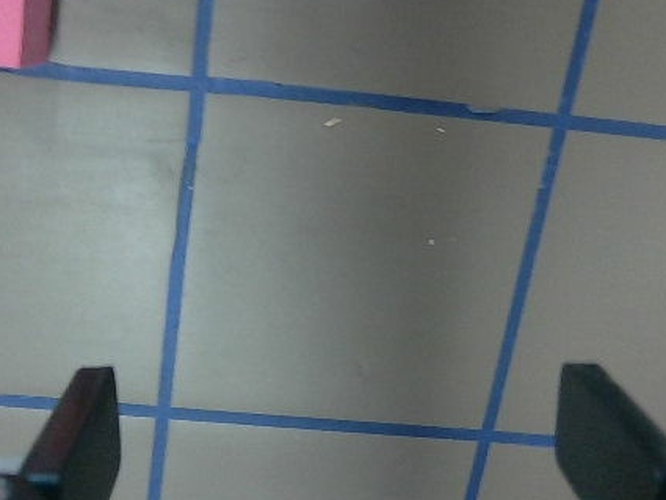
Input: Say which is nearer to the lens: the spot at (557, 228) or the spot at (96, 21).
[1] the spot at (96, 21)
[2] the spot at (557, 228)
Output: [1] the spot at (96, 21)
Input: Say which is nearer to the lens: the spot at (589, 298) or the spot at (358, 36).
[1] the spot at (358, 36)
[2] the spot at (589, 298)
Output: [1] the spot at (358, 36)
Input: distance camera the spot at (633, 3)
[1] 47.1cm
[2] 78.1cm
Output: [1] 47.1cm
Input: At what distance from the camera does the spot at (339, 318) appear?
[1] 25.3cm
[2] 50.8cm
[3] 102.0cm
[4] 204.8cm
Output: [2] 50.8cm
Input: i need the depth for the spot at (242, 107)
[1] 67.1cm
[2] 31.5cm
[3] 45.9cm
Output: [3] 45.9cm
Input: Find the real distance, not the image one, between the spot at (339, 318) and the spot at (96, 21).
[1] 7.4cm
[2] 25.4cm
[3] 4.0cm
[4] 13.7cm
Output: [2] 25.4cm
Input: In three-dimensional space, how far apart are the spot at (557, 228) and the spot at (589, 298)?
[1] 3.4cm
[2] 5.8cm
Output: [2] 5.8cm
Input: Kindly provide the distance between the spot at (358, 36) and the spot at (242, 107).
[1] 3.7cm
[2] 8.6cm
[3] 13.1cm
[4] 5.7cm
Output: [2] 8.6cm
